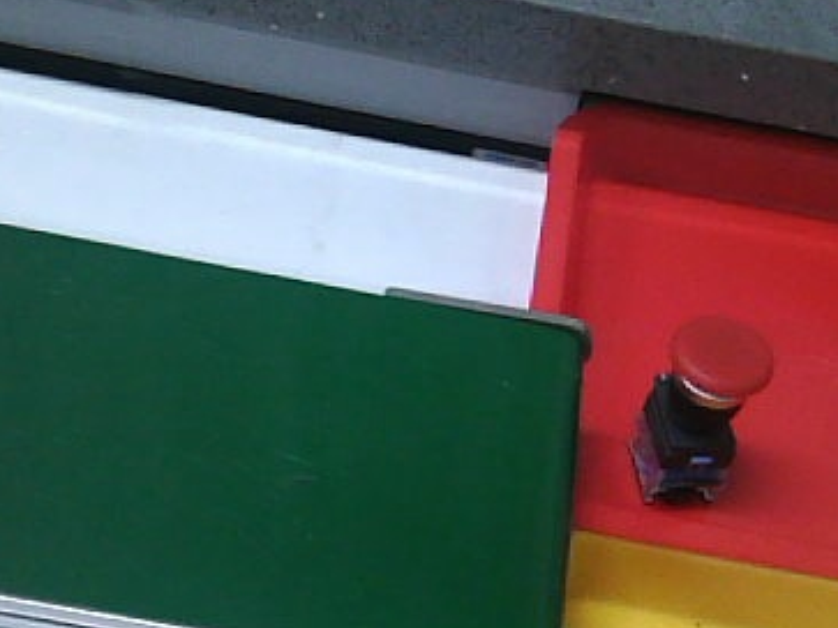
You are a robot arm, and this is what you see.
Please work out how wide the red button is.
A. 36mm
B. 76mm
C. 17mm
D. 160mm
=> A.
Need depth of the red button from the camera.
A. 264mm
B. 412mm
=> B.
